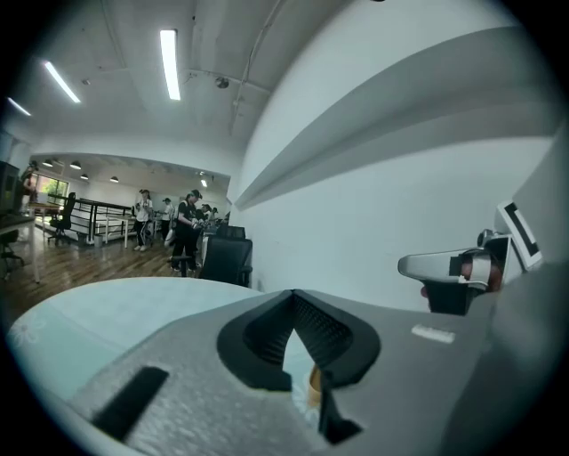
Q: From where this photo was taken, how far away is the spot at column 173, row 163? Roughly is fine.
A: 221cm.
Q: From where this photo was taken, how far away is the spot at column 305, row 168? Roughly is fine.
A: 73cm.
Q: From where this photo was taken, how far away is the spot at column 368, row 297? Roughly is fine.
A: 34cm.
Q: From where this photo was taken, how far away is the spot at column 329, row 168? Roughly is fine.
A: 56cm.
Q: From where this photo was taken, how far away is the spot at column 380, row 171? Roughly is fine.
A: 36cm.
